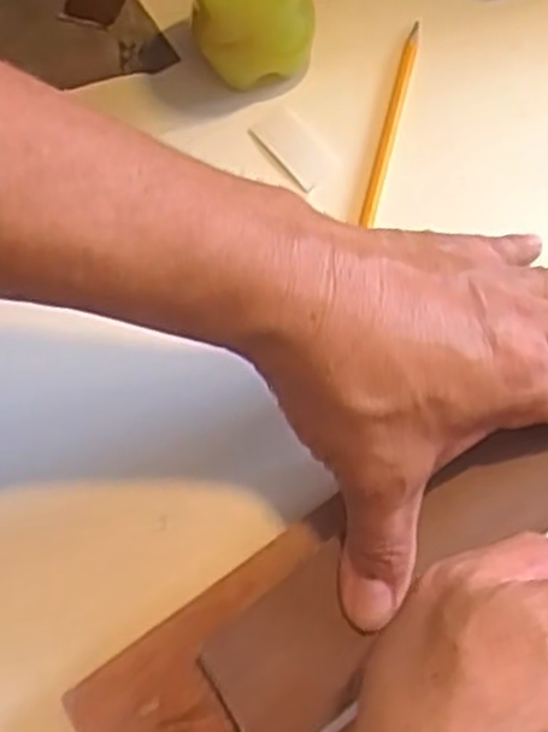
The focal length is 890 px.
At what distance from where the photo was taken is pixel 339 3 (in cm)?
46.6

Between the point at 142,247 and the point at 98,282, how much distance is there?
0.051 feet

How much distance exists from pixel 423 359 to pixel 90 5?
31.6 centimetres

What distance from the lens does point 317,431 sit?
295 millimetres

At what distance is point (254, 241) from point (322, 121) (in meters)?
0.203

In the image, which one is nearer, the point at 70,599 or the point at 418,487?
the point at 418,487

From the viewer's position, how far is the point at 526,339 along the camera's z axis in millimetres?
305

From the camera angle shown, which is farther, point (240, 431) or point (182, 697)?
point (240, 431)

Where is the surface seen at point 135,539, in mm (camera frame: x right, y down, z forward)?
(-59, 74, 400)

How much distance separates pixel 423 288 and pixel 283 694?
0.154 metres

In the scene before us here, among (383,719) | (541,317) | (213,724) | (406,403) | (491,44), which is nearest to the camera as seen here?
(383,719)

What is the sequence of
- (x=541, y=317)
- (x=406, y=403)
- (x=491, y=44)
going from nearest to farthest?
(x=406, y=403), (x=541, y=317), (x=491, y=44)

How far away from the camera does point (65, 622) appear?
39.5cm

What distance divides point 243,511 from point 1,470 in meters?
0.113

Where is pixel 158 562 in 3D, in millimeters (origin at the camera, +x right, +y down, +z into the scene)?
(-49, 83, 395)

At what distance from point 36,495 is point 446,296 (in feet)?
0.700

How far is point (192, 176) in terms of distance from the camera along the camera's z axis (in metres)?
0.263

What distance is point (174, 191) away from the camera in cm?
25.8

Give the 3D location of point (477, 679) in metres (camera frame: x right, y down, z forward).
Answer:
(0.054, 0.083, 0.240)

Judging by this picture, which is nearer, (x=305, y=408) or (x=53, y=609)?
(x=305, y=408)

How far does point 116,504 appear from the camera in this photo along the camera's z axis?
1.327 feet

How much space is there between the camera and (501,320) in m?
0.304

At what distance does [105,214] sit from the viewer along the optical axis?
0.246 metres
